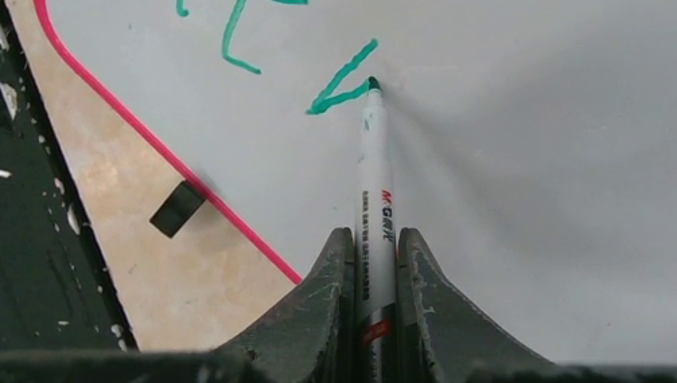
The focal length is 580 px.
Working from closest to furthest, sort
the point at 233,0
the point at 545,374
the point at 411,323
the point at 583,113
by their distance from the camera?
the point at 545,374
the point at 411,323
the point at 583,113
the point at 233,0

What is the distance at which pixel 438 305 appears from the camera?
0.091 meters

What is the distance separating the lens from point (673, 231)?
152 millimetres

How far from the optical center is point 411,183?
0.645 ft

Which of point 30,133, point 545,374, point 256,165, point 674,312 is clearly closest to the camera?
point 545,374

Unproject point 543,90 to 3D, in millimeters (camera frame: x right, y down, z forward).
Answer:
(54, -27, 149)

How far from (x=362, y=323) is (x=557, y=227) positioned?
0.110 meters

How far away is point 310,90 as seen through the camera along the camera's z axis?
196 mm

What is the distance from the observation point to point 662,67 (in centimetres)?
12.8

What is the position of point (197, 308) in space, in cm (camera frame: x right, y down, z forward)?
(-7.0, 5.8, 30.2)

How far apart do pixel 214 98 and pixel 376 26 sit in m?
0.085

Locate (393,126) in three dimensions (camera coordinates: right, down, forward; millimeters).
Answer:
(18, -21, 186)

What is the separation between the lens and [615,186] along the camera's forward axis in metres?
0.154

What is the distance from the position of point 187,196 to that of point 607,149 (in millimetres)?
175

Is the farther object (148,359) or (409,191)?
(409,191)

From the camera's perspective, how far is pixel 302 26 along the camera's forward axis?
0.597 ft

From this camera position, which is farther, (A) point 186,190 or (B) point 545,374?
(A) point 186,190

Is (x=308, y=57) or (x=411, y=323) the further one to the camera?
(x=308, y=57)

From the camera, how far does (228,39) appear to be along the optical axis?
0.204 m

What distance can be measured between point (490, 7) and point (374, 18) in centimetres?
3.6

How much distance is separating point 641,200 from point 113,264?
0.807ft

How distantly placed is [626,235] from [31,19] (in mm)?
282

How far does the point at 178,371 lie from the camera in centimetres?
3.5
